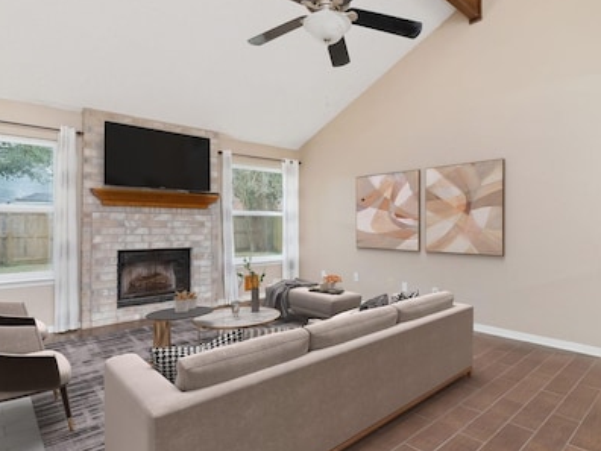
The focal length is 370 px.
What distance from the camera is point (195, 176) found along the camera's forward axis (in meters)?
5.91

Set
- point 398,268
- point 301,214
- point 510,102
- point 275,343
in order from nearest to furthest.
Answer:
point 275,343, point 510,102, point 398,268, point 301,214

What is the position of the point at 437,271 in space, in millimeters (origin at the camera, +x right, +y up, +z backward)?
(1915, -629, -4945)

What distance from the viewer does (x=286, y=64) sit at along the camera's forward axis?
5.15 metres

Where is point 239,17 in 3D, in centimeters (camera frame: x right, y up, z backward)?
(-65, 232, -427)

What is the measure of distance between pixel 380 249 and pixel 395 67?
9.25 ft

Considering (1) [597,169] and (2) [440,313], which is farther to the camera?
(1) [597,169]

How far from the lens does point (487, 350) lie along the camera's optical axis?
382cm

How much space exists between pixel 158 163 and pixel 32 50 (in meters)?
1.84

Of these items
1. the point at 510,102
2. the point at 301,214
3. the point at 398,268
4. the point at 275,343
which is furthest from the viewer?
the point at 301,214

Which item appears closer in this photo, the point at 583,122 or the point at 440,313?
the point at 440,313

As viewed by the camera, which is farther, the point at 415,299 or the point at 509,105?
the point at 509,105

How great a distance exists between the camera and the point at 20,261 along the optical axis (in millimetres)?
4906

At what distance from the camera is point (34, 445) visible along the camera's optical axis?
2462 millimetres

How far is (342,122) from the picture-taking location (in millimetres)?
6503

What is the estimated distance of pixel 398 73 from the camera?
5.56 m

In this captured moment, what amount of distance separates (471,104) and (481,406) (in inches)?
143

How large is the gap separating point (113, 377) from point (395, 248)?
14.1ft

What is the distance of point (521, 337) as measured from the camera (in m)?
4.09

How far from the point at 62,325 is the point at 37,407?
218 cm

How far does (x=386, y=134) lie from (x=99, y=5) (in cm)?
384

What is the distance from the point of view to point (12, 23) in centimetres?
386

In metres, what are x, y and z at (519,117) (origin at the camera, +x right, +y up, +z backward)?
(2.59, 1.26, -4.13)
